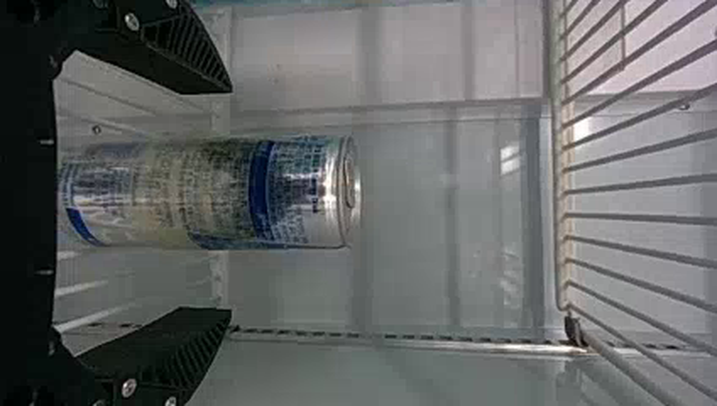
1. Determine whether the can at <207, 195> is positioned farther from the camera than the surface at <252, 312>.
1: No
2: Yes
1: No
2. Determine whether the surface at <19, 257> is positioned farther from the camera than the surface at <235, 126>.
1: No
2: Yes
1: No
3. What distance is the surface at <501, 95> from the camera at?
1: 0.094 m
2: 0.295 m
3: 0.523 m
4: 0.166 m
2: 0.295 m
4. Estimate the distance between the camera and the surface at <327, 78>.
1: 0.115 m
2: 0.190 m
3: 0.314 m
3: 0.314 m
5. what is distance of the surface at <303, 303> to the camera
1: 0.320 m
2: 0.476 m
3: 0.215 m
1: 0.320 m
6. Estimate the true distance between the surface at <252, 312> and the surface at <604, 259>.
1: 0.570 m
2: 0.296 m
2: 0.296 m
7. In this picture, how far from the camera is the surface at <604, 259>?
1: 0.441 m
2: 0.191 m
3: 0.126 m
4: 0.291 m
4: 0.291 m
